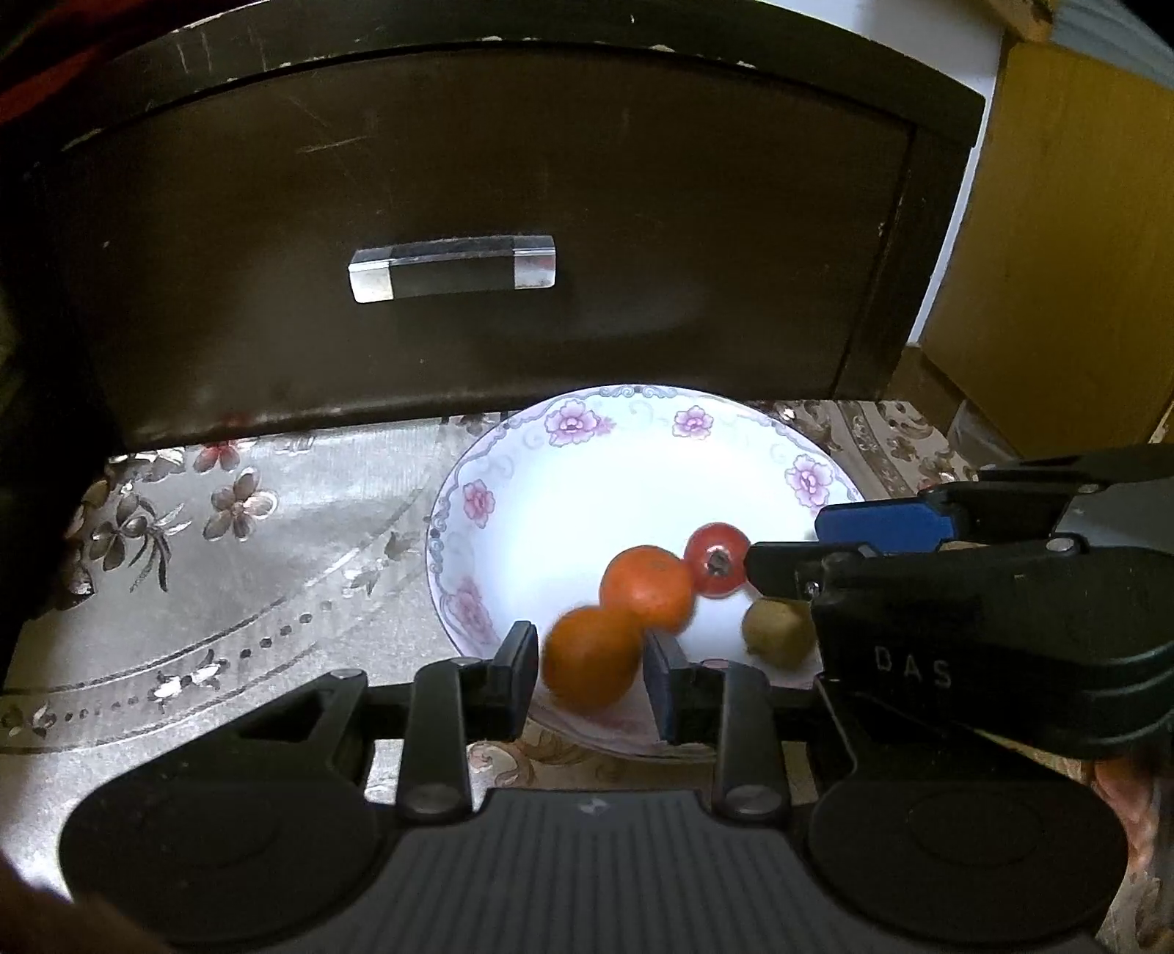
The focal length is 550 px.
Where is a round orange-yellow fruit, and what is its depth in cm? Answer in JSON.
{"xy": [650, 581], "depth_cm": 18.9}
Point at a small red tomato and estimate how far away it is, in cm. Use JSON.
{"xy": [715, 551], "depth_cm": 21.0}
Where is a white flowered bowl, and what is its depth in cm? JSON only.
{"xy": [588, 475], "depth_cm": 25.6}
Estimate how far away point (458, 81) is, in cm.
16.4
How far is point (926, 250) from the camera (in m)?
0.248
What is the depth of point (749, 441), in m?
0.257
